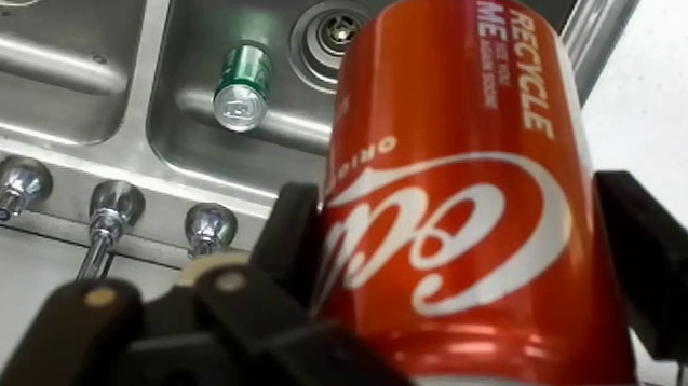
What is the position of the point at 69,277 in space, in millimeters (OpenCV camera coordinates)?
(-299, 92, 855)

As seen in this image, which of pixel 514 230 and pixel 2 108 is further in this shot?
pixel 2 108

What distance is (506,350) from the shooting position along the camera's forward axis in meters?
0.12

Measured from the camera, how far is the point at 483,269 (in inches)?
5.05

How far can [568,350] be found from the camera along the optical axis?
12.3 cm

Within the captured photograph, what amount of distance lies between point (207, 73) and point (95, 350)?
2.622 ft

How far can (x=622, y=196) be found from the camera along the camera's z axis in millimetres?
152

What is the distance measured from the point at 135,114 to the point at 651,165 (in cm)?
52.8

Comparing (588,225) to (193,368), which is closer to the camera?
(193,368)

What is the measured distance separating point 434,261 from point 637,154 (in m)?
0.74

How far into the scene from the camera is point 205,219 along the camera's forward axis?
2.775 feet

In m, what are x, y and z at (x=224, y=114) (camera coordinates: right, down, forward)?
(-0.126, -0.082, 0.813)

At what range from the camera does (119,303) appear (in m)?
0.12

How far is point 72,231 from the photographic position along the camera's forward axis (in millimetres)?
872

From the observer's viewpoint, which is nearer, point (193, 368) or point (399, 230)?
point (193, 368)

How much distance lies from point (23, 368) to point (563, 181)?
94mm

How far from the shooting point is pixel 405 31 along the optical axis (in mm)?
170
